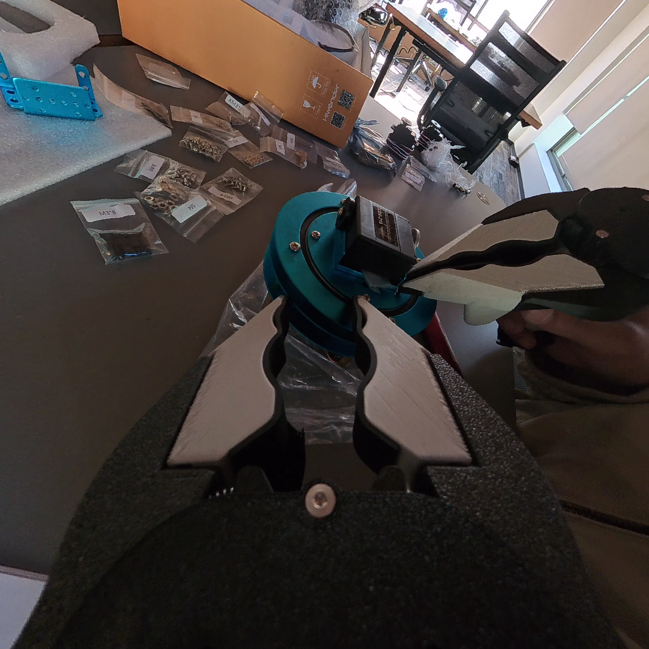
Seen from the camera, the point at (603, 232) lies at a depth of 15 cm.
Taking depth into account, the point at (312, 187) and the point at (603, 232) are 27 cm apart.
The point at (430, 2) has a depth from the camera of 430 cm.
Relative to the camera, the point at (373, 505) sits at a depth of 5 cm.
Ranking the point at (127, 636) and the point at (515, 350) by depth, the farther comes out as the point at (515, 350).
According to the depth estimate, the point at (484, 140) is 186 cm from the camera.
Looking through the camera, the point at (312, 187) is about 33 cm away.
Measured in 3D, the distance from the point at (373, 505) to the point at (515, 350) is 36 cm.
